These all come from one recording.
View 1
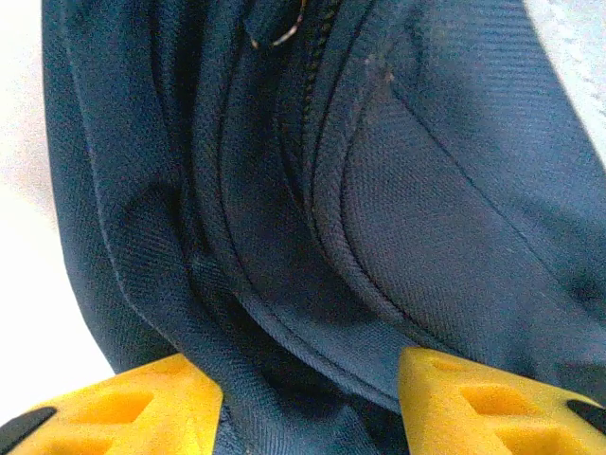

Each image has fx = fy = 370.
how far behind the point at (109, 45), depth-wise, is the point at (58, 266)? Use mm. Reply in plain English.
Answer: 44 millimetres farther.
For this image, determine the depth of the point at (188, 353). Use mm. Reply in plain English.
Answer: Its depth is about 77 millimetres.
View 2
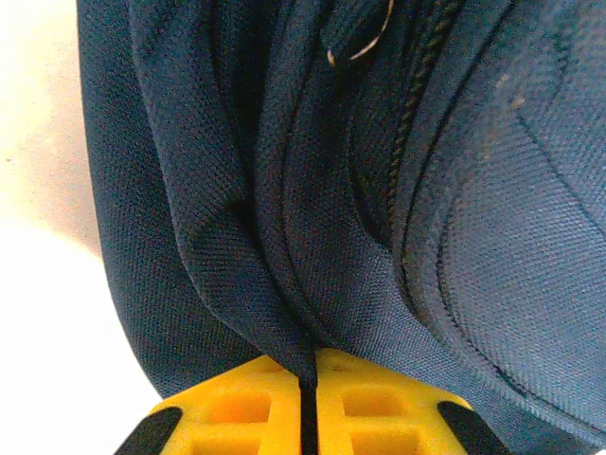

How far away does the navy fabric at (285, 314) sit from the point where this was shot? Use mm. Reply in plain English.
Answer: 84 millimetres, roughly.
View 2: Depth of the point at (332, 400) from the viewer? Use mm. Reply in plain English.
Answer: That's 66 millimetres.
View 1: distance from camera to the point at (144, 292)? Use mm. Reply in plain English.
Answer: 74 millimetres or so.
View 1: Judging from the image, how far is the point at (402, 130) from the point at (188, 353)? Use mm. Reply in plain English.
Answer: Roughly 62 millimetres in a straight line.
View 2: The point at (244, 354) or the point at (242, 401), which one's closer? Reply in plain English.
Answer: Should be the point at (242, 401).
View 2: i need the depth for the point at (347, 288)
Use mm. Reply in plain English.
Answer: Approximately 87 millimetres.
